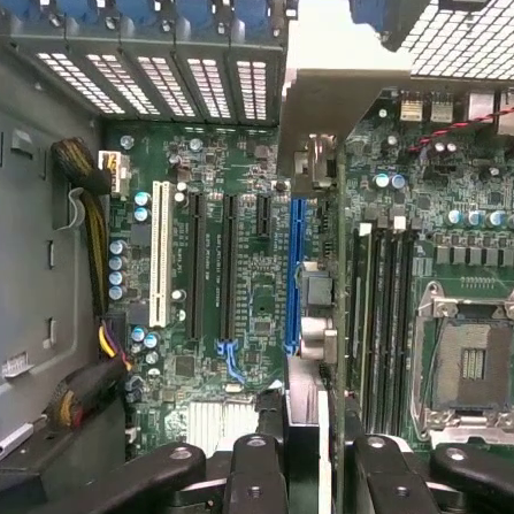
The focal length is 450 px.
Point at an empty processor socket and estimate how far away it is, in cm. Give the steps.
Position in the image: (476, 362)
Endpoints: (468, 427), (475, 290)
Apparent span = √((475 - 468)² + (427 - 290)²) = 137 px
Real span ≈ 8.6 cm
Distance from the camera = focal length · real span / apparent span = 450 · 8.6 / 137 = 28.2 cm
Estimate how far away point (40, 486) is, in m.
0.17
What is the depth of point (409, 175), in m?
0.28
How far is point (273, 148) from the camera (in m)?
0.28
